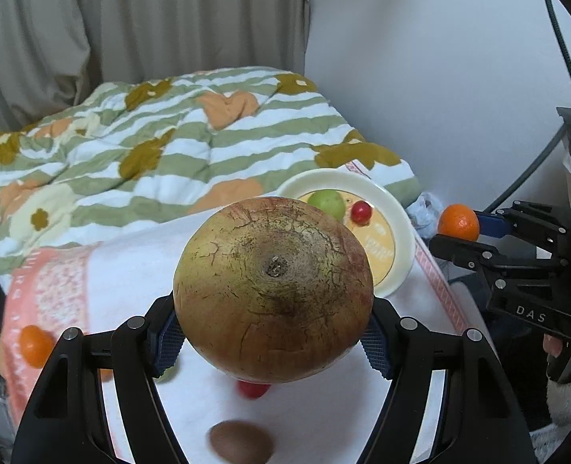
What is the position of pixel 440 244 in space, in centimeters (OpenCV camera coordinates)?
(11.0, 1.1, 14.9)

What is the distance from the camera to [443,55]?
46.1cm

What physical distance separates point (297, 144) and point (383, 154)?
24.8 centimetres

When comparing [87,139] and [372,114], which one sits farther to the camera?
[372,114]

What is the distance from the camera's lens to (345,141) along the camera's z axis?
0.686 meters

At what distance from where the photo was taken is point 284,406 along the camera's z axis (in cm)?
20.9

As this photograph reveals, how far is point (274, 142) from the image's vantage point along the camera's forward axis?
27.40 inches

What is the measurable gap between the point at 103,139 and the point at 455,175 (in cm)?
116.8

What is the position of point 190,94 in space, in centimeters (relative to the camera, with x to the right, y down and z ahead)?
(-36.3, -52.1, 78.1)

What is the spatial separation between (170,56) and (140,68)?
0.171 meters

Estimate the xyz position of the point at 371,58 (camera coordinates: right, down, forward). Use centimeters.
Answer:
(33.7, -64.2, 71.4)

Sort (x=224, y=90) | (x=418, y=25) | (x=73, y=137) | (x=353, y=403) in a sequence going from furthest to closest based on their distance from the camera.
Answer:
(x=224, y=90)
(x=73, y=137)
(x=418, y=25)
(x=353, y=403)

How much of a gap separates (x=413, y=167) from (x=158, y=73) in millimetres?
1285

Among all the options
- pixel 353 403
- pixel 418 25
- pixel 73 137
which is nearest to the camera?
pixel 353 403

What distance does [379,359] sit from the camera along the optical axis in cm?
7.3

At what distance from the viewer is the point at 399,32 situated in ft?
1.784

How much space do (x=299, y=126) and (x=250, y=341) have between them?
779 millimetres

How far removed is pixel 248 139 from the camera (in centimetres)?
70.8

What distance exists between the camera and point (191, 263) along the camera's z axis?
0.067m

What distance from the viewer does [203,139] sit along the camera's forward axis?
2.108 feet

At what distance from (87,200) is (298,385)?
66.5 cm

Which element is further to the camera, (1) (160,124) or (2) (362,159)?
(1) (160,124)

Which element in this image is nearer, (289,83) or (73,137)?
(73,137)
